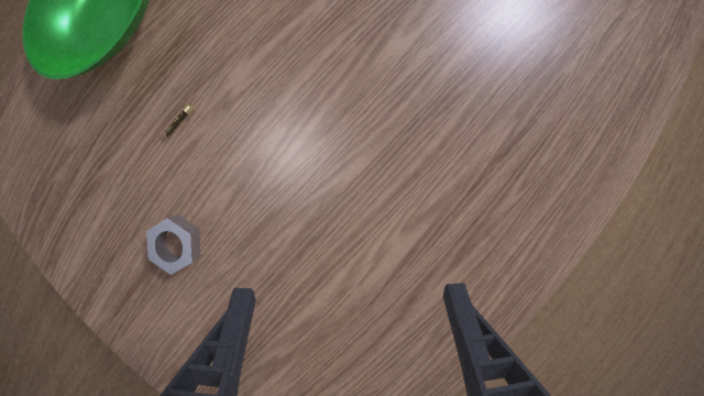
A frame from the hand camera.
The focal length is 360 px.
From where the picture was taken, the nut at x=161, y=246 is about 253 millimetres away.
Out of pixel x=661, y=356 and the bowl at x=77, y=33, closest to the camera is the bowl at x=77, y=33.
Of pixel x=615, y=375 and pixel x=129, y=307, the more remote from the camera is pixel x=615, y=375.
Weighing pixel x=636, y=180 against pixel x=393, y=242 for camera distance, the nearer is pixel x=393, y=242.
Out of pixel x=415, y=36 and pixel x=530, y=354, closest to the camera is pixel x=415, y=36.
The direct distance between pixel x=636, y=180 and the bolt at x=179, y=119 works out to 1620 millimetres.
